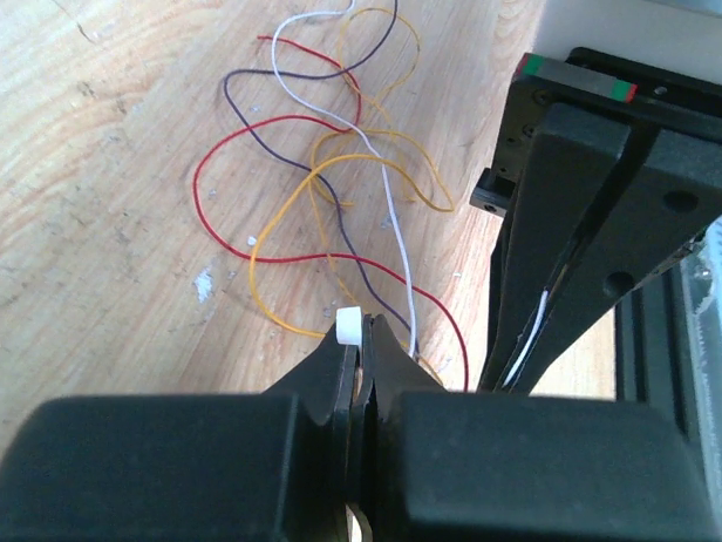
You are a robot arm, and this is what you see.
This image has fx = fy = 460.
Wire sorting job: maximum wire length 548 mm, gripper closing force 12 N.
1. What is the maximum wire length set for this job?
548 mm
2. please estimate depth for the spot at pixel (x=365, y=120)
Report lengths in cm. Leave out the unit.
30.8
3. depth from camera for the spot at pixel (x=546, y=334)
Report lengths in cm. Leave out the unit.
15.3
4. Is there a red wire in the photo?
Yes, a red wire lies in curves on the wooden surface.
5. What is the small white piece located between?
The tips of the black gripper fingers
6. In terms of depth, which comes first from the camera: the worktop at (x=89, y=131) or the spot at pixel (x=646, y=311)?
worktop at (x=89, y=131)
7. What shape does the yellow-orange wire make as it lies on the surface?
Curved loops
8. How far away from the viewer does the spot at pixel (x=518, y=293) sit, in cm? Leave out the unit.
15.4
